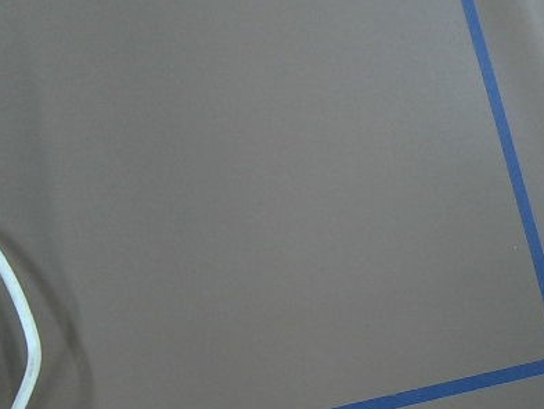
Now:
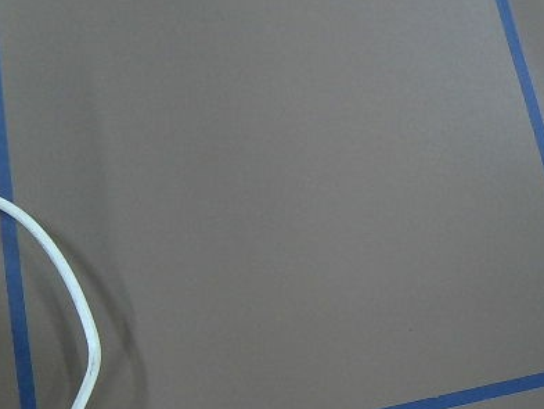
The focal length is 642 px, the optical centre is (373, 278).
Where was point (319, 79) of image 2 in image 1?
[273, 67]
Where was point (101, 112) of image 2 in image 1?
[44, 101]
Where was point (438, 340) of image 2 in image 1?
[395, 336]
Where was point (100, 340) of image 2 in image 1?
[40, 339]
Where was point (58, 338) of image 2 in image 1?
out of view
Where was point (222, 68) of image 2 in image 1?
[172, 55]
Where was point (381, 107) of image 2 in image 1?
[338, 96]
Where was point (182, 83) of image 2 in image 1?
[129, 70]
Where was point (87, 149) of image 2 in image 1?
[29, 139]
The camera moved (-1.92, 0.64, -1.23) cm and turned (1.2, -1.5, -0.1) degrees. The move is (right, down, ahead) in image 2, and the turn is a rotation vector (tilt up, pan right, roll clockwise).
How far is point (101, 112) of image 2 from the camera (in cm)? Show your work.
Same point in image 1: (44, 101)
Lens distortion: small
With the camera's turn undone = (44, 101) rotated by (-1.2, 1.5, 0.1) degrees = (67, 117)
Parallax in x = 67 − 101 = -34 px
Pixels from centre = 67 − 373 = -306 px
Depth = (focal length × move right − pixels from centre × move ahead) ÷ parallax = (642 × (-1.92) − (-306) × (-1.23)) ÷ (-34) = (-1232.64 − 376.38) ÷ (-34) = -1609.02 ÷ (-34) = 47.3 cm
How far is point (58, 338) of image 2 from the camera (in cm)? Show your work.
Same point in image 1: out of view, so can't triangulate
Estimated depth ≈ 43.6 cm
